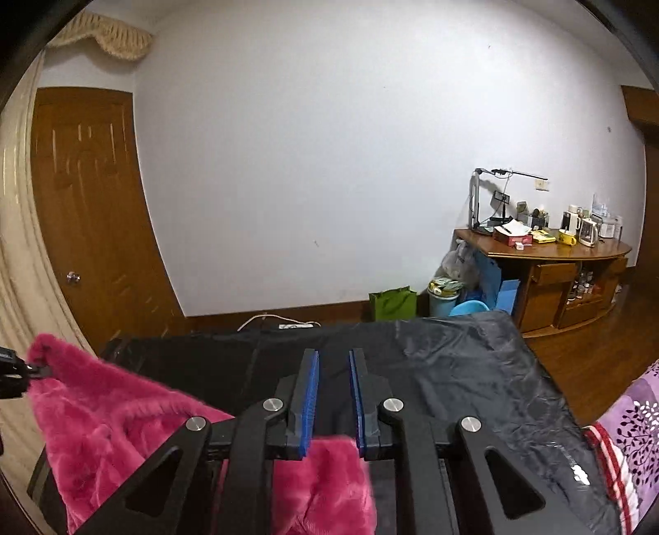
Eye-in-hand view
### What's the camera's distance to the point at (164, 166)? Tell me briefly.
135 centimetres or so.

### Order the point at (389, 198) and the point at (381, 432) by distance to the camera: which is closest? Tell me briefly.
Should be the point at (381, 432).

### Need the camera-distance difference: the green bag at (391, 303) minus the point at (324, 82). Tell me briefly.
It's 53 centimetres deeper.

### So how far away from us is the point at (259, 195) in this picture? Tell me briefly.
I'd say 147 centimetres.

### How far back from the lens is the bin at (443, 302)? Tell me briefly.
Depth: 156 centimetres.

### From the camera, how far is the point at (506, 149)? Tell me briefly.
Around 123 centimetres.

